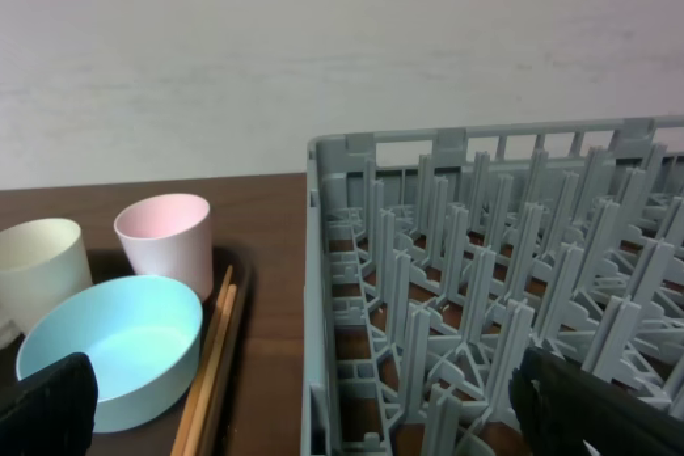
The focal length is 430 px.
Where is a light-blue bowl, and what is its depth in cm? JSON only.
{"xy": [127, 321], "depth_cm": 33.5}
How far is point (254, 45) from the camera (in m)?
0.543
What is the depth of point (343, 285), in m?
0.377
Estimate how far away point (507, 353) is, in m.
0.232
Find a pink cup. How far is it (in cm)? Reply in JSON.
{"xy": [148, 227], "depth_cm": 36.9}
